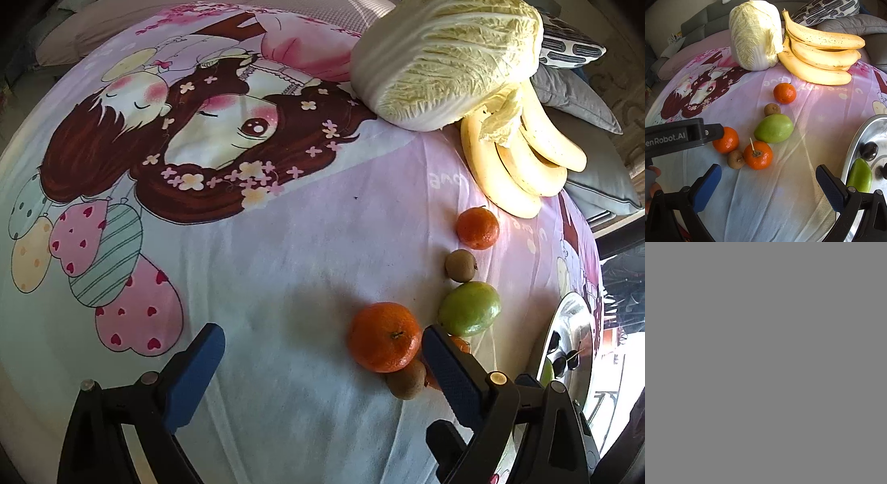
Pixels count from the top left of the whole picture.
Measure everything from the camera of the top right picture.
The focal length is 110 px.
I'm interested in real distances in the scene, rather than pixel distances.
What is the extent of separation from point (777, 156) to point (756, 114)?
7.8cm

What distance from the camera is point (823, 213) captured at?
0.094m

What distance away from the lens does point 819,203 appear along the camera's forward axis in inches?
4.06

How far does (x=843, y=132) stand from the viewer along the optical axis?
0.474 ft

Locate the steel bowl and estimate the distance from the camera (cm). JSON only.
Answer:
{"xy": [860, 131], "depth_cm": 11.3}

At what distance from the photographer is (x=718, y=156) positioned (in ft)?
0.534

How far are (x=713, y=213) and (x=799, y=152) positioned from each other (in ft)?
0.518

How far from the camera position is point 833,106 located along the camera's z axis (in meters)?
0.171

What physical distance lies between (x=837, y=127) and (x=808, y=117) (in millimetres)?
49

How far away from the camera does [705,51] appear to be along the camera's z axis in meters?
0.477

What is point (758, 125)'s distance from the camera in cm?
15.6

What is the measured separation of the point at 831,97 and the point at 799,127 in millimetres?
89

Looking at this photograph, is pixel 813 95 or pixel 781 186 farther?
pixel 813 95

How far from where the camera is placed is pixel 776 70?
24.2cm

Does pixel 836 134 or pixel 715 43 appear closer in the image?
pixel 836 134

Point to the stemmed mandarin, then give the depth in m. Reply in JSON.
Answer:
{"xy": [757, 155], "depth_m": 0.129}

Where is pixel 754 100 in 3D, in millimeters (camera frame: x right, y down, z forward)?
(-22, -37, 206)

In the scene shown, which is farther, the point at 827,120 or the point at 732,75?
the point at 732,75

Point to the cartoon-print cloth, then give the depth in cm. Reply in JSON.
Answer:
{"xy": [812, 111], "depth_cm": 17.4}

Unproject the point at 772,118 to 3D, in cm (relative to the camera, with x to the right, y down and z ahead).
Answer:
(0.8, -0.3, 14.9)
